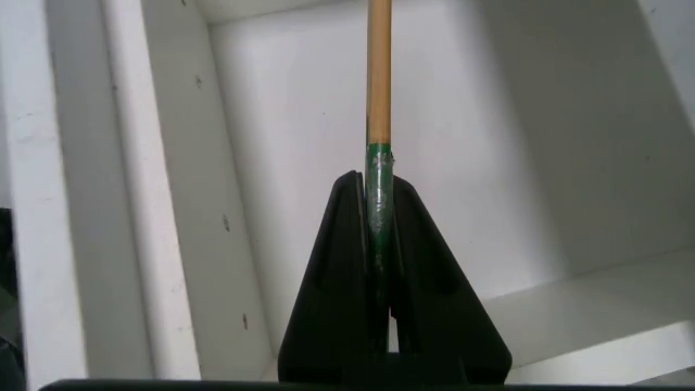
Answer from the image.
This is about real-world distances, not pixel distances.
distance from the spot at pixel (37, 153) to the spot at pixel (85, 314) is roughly 2.3 in
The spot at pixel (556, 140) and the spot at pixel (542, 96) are 1.7 in apart.
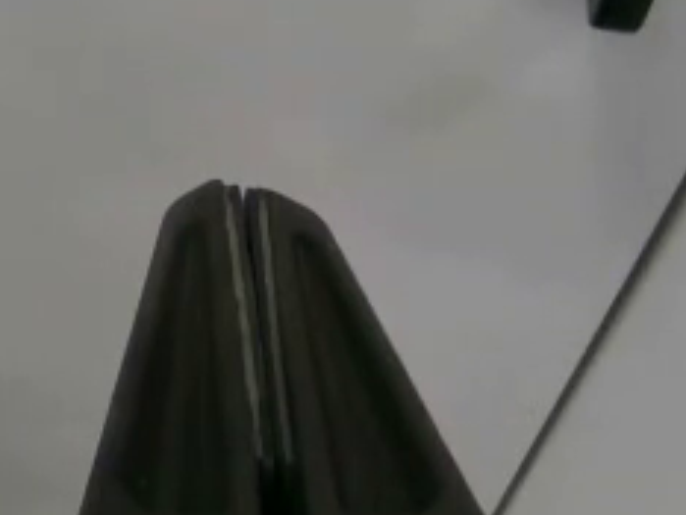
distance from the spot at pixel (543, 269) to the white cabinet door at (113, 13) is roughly 6.3 in
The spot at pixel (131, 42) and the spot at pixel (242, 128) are 1.7 in apart.
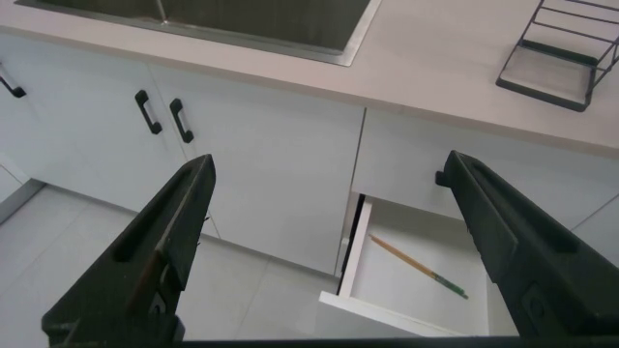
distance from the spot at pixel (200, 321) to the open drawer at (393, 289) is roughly 25.2 in
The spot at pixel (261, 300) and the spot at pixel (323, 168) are 24.1 in apart.
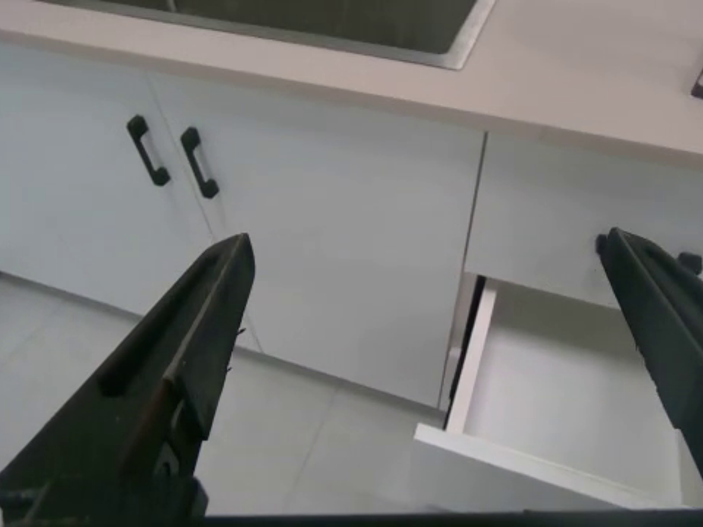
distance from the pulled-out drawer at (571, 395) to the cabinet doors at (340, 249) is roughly 15.8 in
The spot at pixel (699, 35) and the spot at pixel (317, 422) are 37.2 in apart.
